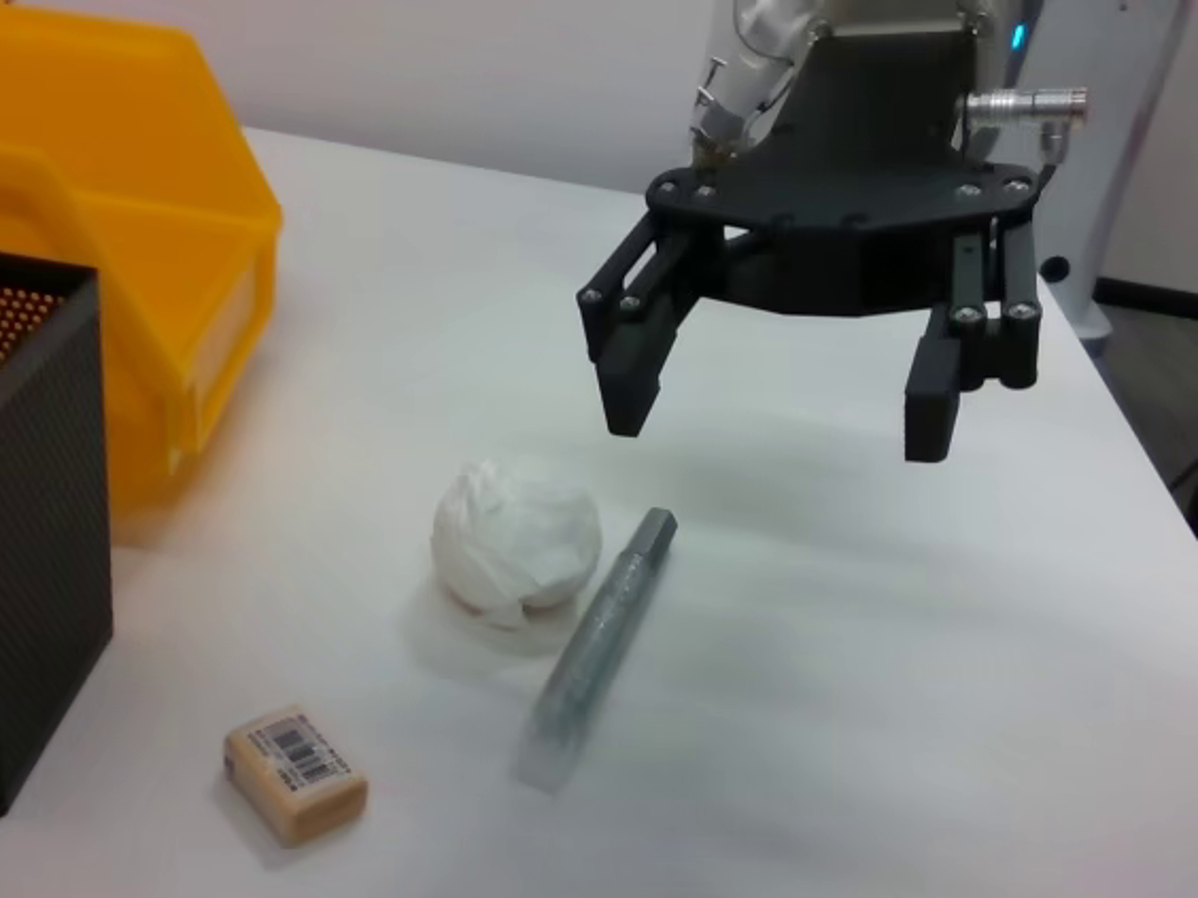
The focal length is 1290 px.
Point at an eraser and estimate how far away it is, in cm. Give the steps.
Location: (285, 765)
Edge pixels: (251, 724), (338, 826)
Span in the image = sqrt((338 - 251)**2 + (826 - 724)**2) = 134 px
Physical span ~ 3.4 cm
Distance = focal length * physical span / span in the image = 1290 * 3.4 / 134 = 32.7 cm
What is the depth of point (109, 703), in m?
0.34
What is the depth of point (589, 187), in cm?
73.0
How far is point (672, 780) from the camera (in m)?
0.34
